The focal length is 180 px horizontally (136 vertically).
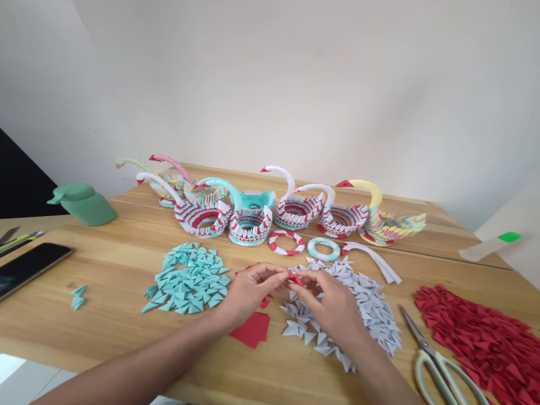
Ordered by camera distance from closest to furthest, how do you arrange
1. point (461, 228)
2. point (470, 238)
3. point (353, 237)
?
point (353, 237) < point (470, 238) < point (461, 228)

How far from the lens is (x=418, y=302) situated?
1.225 ft

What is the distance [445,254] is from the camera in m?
0.528

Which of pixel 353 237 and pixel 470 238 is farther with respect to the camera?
pixel 470 238

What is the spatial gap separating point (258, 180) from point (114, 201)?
520mm

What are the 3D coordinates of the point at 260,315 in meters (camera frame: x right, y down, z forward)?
(-0.017, 0.271, 0.323)

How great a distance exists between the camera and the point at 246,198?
1.826 ft

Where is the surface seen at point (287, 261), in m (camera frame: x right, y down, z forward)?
(0.041, 0.187, 0.425)

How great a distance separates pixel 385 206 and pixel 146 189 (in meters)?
0.949

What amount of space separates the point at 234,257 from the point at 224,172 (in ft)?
1.728

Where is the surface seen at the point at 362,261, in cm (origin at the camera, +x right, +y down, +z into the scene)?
(23.5, 19.8, 45.7)

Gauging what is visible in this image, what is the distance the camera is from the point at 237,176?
0.792m

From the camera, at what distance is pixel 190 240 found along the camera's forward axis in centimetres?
46.0

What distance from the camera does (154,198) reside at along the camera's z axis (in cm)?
58.7

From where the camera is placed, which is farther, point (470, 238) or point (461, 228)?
point (461, 228)

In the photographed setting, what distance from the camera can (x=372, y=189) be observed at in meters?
0.451

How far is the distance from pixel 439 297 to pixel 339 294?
1.055ft

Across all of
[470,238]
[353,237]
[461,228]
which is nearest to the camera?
[353,237]

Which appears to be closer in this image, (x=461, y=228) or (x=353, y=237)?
(x=353, y=237)

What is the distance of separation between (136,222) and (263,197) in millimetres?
374

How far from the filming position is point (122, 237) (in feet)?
1.439

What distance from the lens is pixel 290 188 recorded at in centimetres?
44.5

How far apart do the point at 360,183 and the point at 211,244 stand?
1.404 ft
